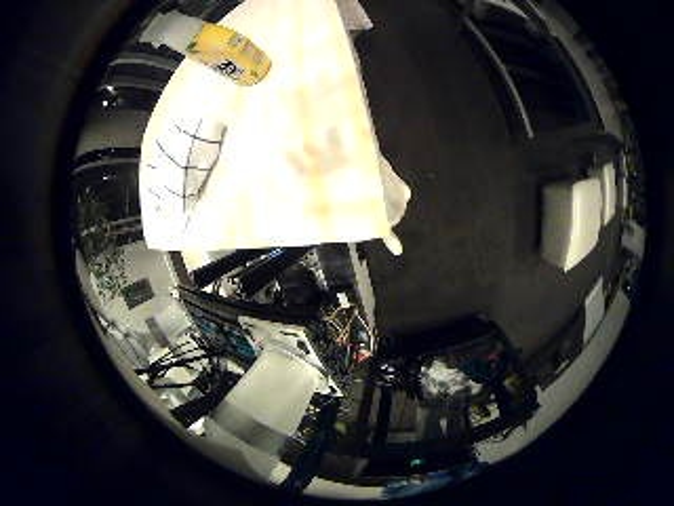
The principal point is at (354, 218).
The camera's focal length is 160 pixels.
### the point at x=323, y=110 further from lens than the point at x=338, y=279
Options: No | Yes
No

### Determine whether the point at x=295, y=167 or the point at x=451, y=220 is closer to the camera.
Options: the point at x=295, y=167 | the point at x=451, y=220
the point at x=295, y=167

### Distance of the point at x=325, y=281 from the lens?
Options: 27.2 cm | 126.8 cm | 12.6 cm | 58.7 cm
58.7 cm

